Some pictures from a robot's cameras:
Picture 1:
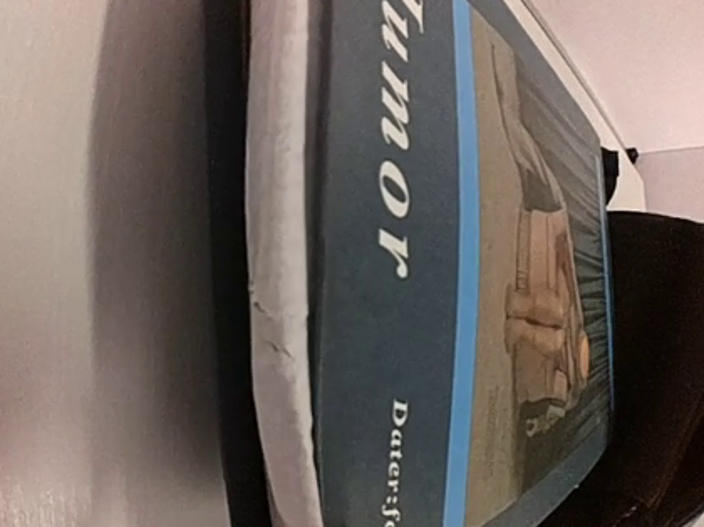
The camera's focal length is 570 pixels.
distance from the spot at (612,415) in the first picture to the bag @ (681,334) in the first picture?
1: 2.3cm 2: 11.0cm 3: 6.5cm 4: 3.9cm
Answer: 3
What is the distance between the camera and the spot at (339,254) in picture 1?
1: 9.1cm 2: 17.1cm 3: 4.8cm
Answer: 1
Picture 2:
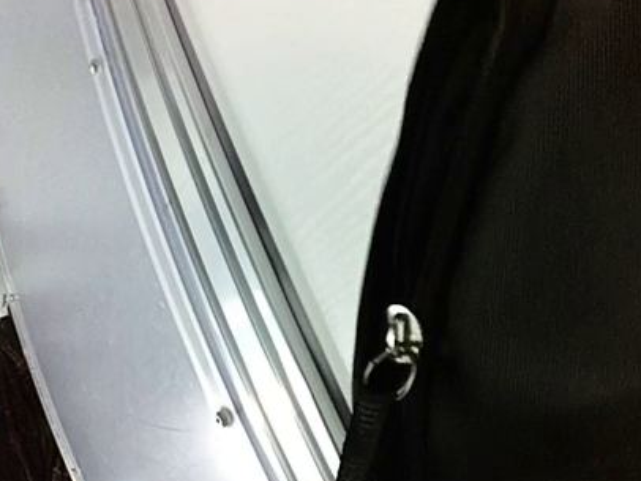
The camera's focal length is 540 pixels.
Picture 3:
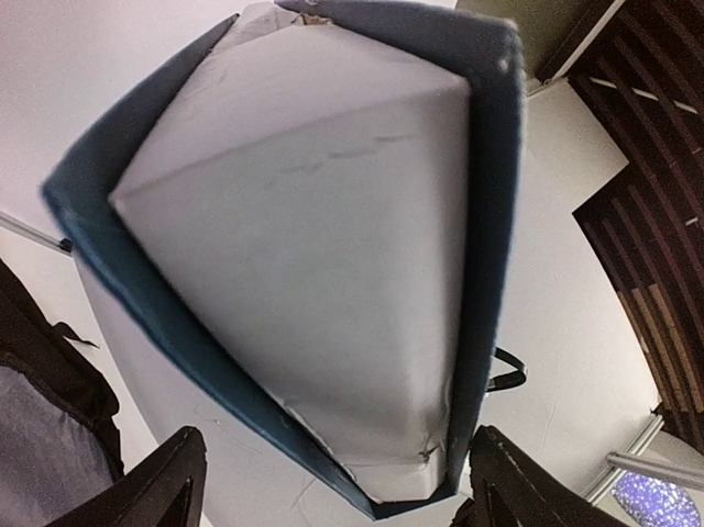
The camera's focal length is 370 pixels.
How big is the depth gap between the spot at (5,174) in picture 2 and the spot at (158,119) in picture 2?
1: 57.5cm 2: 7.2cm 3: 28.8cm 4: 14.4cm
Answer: 3
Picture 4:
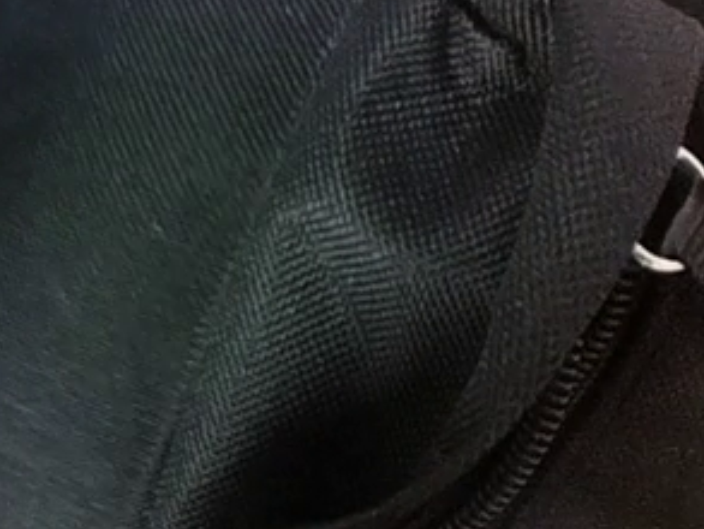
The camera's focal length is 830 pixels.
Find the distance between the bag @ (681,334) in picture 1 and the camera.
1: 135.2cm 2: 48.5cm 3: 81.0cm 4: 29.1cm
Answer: 4
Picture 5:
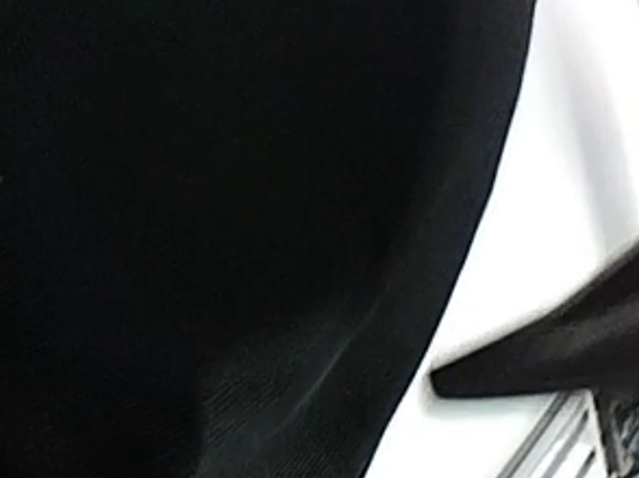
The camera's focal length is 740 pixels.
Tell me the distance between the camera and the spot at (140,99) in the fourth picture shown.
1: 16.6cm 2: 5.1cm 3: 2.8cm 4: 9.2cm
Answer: 1
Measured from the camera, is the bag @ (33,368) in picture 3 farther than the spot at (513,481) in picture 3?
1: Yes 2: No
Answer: 1
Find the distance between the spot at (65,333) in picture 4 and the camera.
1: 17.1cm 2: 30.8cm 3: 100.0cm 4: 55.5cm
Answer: 1
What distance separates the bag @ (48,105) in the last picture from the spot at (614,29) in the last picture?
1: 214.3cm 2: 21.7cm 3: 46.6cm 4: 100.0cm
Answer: 3
